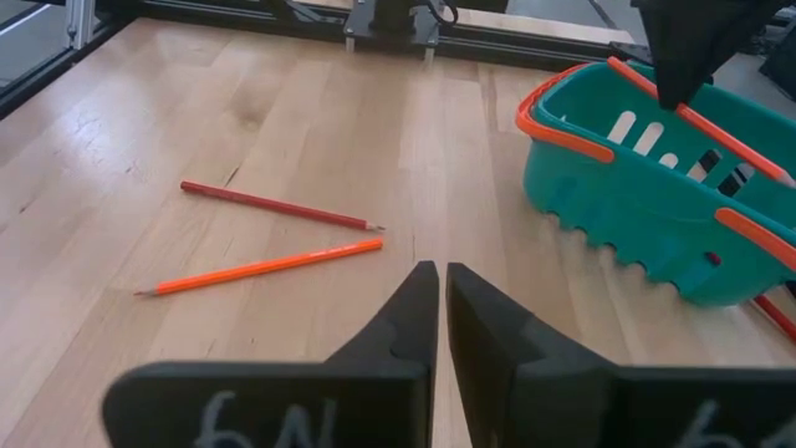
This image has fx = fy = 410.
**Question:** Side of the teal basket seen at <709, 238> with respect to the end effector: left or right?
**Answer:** right

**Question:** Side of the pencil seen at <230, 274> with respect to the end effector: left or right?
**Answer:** left

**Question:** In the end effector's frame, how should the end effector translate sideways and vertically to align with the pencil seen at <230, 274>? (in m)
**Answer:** left: 0.129, then down: 0.078

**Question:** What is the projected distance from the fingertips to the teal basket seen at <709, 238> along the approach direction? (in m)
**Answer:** 0.148

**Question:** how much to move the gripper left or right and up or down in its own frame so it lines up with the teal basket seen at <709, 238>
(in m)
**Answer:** right: 0.194, then down: 0.046

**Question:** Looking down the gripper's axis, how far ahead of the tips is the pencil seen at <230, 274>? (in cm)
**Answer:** 15.9

